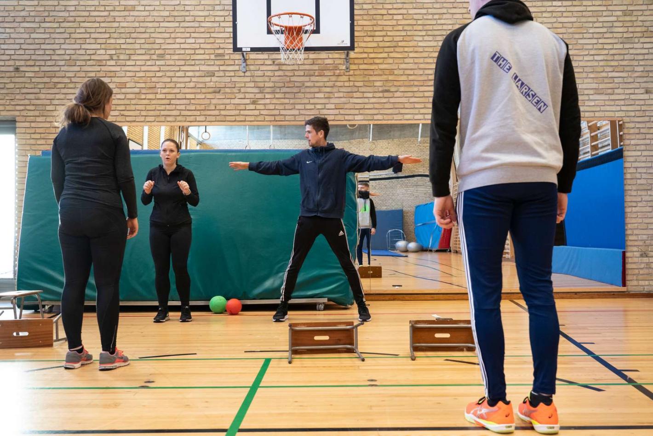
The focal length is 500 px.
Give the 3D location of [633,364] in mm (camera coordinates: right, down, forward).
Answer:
(1726, 825, 2789)

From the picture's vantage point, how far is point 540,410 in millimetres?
1782

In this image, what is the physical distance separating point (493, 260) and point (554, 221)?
25 cm

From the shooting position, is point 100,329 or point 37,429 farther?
point 100,329

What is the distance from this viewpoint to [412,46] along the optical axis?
6.21m

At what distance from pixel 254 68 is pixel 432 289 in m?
3.45

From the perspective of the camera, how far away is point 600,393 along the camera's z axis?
2285mm

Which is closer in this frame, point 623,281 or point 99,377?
point 99,377

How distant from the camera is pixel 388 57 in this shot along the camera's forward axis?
244 inches

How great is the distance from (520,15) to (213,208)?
12.4 feet

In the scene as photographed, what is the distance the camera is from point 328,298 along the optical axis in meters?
4.93

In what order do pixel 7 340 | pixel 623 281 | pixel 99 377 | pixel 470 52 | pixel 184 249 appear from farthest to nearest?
pixel 623 281
pixel 184 249
pixel 7 340
pixel 99 377
pixel 470 52

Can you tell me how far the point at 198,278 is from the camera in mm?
4879

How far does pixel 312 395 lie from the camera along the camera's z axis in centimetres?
229

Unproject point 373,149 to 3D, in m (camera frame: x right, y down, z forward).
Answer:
(1.52, -2.23, 16.17)

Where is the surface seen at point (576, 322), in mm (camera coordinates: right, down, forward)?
(2102, 878, 4172)

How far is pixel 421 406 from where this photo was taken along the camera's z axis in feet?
6.93

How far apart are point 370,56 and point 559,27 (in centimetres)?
235

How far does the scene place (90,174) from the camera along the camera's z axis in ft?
8.64

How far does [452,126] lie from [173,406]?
164 centimetres

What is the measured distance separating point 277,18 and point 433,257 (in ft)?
27.3

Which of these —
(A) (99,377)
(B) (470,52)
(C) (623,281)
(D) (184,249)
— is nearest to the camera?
(B) (470,52)

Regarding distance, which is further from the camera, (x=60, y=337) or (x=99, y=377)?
(x=60, y=337)
